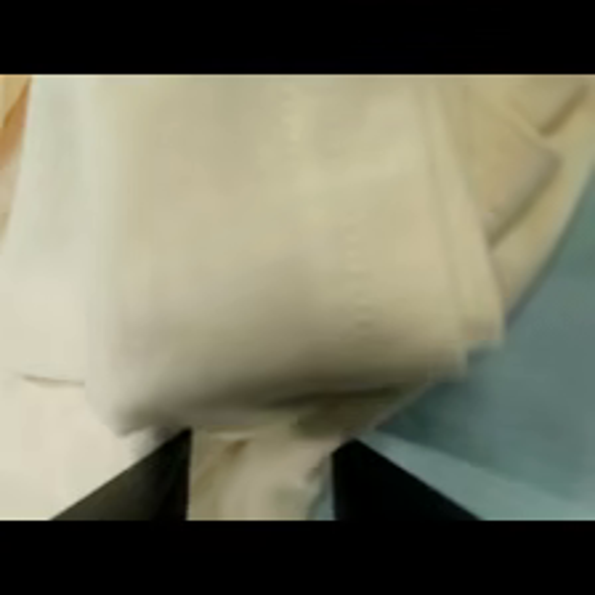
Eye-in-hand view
The surface at x=96, y=495 is how far from the camera?
14.4 cm
How far is the surface at x=86, y=500 from me, looking through this camera?
14.1 cm
How far away does the surface at x=86, y=503 sit from the point where this was shot?
14.0 cm
